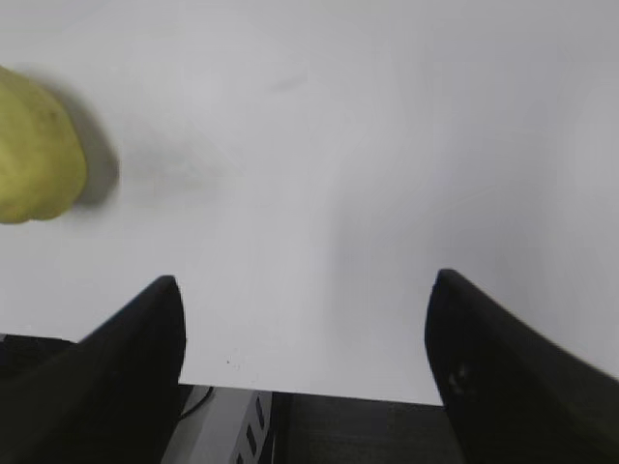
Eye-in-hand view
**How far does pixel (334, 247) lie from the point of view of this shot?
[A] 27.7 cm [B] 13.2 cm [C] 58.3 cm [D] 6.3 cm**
[A]

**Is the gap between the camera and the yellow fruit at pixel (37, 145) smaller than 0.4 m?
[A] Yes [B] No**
[A]

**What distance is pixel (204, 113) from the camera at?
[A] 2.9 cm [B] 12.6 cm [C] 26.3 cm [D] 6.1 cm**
[C]

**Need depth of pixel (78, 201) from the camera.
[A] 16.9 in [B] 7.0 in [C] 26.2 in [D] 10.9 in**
[D]

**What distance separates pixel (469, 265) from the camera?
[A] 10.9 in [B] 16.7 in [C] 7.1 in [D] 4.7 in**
[A]

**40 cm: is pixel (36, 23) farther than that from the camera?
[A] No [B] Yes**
[A]

